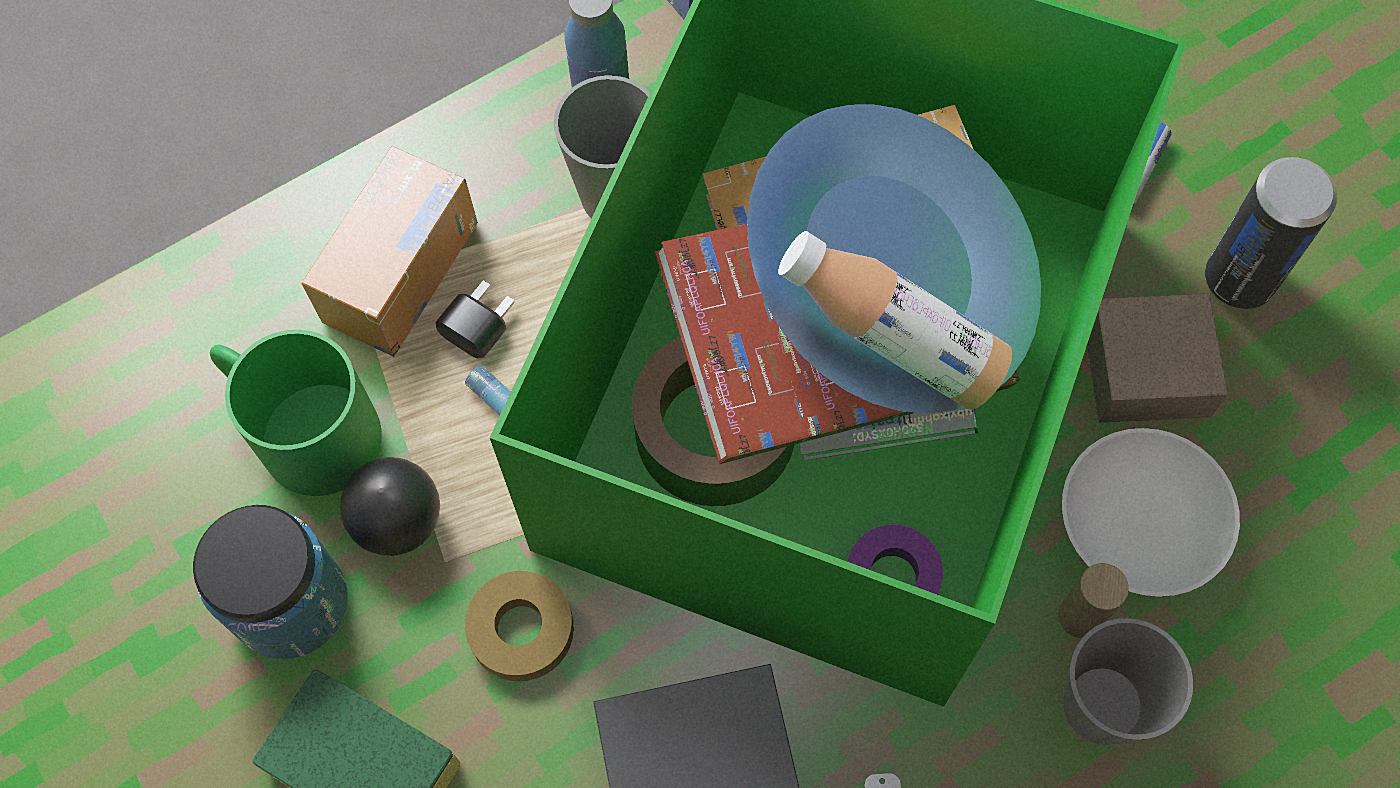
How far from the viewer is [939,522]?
114.6 cm

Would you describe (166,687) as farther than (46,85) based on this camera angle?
No

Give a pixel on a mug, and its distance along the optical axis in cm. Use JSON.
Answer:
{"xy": [299, 407], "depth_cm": 118.3}

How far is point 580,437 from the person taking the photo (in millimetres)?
1157

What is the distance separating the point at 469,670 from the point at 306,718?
11.2cm

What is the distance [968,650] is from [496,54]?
150.1cm

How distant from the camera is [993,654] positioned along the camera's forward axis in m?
1.114

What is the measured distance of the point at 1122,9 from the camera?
51.54 inches

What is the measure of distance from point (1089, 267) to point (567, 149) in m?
0.372

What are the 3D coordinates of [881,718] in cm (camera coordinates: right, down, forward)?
(12.0, 21.5, 109.8)

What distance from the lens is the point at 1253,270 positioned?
3.780 feet

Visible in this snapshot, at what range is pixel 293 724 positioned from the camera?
1060 millimetres

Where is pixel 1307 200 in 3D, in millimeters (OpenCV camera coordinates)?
(400, -127, 1091)

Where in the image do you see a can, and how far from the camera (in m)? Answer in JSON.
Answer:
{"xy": [1270, 232], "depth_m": 1.105}

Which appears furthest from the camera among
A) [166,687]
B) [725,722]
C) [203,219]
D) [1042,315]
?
[203,219]

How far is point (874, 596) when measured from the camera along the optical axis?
3.071ft

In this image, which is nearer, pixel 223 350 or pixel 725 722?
pixel 725 722

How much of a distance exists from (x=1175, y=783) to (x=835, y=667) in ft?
0.762

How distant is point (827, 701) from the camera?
110.3 centimetres
